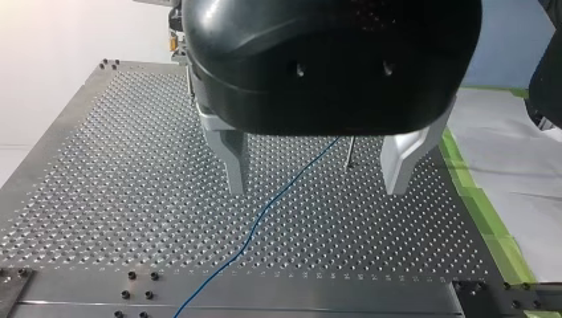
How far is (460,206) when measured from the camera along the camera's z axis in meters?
0.71

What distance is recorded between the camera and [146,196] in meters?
0.67

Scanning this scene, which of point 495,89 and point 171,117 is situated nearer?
point 171,117

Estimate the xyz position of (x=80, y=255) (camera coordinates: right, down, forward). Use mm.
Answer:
(-289, 118, 569)

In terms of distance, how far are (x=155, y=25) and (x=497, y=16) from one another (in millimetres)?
1164

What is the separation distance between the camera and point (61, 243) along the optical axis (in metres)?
0.58

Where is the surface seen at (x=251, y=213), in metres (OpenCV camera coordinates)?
(-0.056, 0.069, 0.658)

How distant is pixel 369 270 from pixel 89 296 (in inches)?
14.93

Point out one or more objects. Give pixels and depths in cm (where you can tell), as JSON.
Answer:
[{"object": "thin post", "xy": [351, 149], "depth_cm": 75.5}, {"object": "cable", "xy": [263, 213]}]

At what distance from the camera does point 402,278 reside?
579mm

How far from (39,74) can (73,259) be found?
4.262ft

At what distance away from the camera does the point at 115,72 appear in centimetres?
100.7

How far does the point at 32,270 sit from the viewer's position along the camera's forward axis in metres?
0.54

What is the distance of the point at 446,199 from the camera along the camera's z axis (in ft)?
2.37

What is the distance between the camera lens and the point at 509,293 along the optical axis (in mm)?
571

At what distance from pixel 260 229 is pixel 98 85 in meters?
0.59

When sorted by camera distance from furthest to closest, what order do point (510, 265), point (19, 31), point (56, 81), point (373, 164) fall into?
point (56, 81)
point (19, 31)
point (373, 164)
point (510, 265)

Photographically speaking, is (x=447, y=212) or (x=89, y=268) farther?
(x=447, y=212)
